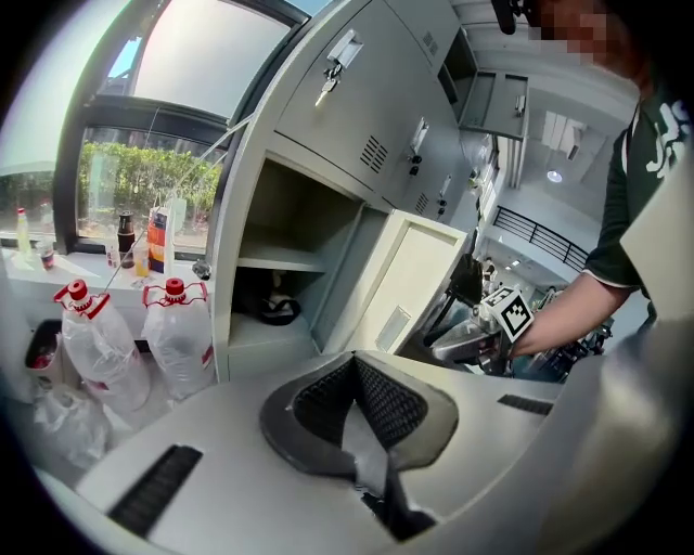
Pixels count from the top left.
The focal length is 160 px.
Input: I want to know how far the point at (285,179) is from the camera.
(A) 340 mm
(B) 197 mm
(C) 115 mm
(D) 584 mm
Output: (D) 584 mm
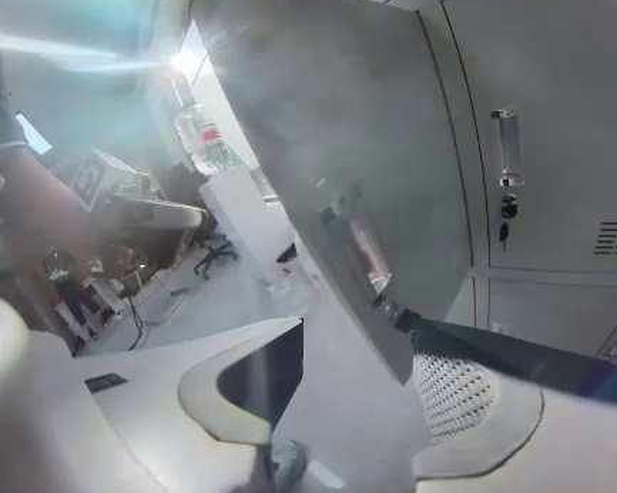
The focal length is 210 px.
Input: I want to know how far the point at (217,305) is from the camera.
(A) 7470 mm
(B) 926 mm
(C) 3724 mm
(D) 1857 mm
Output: (D) 1857 mm
